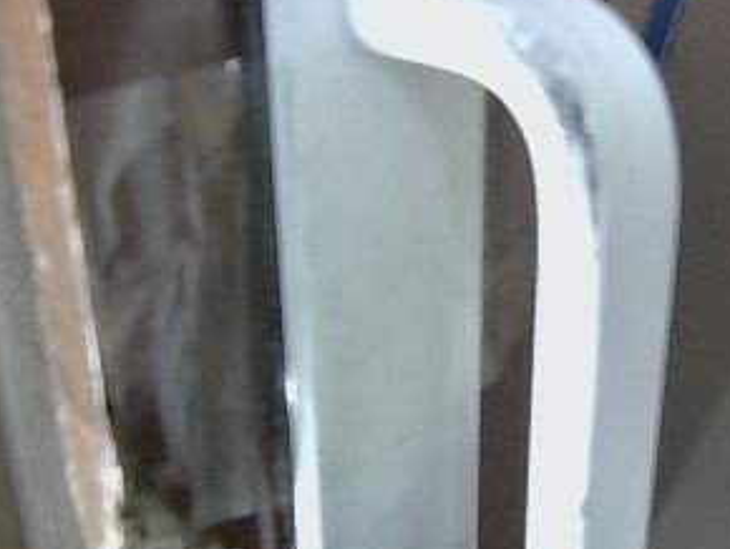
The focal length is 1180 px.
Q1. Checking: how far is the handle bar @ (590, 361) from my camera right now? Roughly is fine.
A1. About 0.11m.

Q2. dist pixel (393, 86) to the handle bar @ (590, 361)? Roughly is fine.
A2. About 0.04m.

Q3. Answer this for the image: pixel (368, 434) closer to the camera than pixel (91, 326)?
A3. Nope.

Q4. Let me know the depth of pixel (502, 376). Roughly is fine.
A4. About 0.15m.

